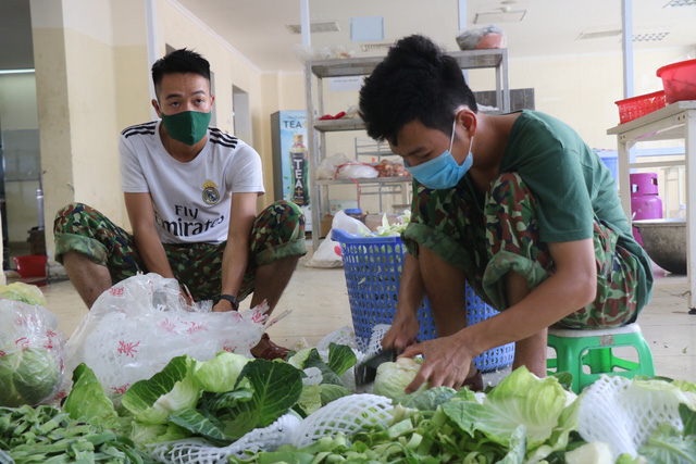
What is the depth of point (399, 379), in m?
1.23
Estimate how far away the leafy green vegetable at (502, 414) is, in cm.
88.9
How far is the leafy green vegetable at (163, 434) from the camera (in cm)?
101.9
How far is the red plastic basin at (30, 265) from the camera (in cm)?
597.7
